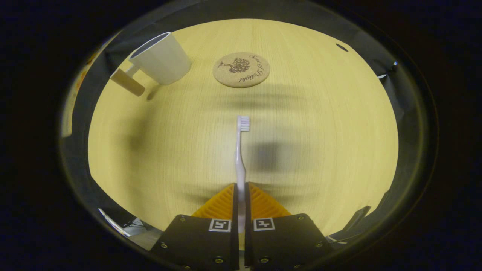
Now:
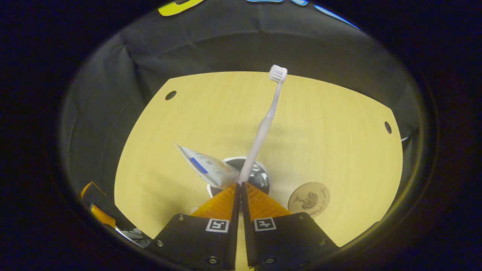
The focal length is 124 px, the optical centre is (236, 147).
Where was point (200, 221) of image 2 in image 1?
on the gripper
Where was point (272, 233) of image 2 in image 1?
on the gripper
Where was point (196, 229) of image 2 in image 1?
on the gripper
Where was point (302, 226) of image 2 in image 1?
on the gripper
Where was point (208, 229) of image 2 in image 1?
on the gripper
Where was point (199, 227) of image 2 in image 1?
on the gripper
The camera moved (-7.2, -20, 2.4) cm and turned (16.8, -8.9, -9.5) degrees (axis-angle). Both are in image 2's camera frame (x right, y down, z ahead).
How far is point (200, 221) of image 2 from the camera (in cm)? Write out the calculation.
Same point in image 1: it moves with the camera, so can't triangulate
Depth ≈ 6.8 cm
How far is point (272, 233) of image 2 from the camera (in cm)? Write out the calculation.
Same point in image 1: it moves with the camera, so can't triangulate
Depth ≈ 5.5 cm
